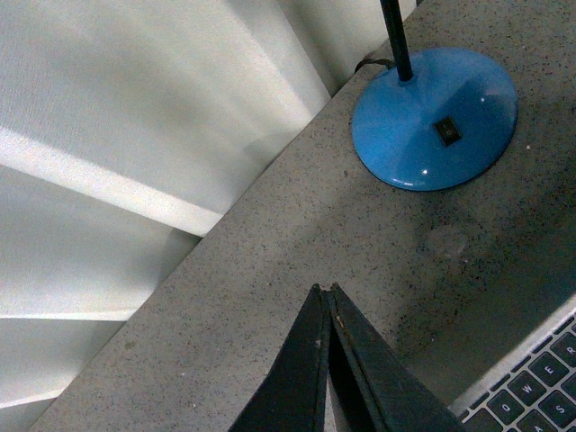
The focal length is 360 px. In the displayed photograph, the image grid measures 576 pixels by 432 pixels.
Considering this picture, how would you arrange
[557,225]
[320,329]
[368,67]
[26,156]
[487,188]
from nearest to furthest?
1. [320,329]
2. [26,156]
3. [557,225]
4. [487,188]
5. [368,67]

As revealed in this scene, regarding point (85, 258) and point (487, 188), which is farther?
point (85, 258)

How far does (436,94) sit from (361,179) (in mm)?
98

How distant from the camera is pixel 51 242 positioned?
1.008 ft

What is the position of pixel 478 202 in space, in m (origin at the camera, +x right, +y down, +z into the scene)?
(0.156, -0.015, 0.293)

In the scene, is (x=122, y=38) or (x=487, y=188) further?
(x=487, y=188)

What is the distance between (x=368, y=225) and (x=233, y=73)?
0.583ft

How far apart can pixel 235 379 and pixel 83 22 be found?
309 mm

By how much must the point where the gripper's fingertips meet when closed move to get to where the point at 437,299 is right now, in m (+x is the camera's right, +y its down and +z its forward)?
(0.111, 0.041, 0.183)

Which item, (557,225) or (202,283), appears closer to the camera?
(557,225)

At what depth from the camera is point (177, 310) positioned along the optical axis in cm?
39.6

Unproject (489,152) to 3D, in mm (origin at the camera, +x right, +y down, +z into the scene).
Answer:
(165, -56, 291)

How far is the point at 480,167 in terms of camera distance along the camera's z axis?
293 mm

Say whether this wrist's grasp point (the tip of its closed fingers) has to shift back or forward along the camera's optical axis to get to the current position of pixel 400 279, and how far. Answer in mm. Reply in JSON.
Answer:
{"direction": "forward", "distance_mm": 200}

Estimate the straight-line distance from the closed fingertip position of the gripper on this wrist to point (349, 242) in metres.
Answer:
0.23

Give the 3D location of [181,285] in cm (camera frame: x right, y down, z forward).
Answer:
(-11.9, 7.2, 40.4)

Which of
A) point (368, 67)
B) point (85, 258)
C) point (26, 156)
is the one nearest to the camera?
point (26, 156)

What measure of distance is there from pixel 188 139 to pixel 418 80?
0.21 metres

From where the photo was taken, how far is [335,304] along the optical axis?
0.09 m

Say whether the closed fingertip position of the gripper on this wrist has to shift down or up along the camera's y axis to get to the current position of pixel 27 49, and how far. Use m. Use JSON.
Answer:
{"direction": "up", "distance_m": 0.122}

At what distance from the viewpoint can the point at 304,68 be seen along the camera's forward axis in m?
0.34

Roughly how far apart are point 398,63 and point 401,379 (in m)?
0.29

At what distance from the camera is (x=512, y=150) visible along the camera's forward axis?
293mm

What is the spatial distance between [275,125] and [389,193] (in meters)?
0.14

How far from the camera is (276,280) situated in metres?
0.35

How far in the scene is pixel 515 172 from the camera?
28.7 cm

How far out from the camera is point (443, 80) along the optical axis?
1.017 ft
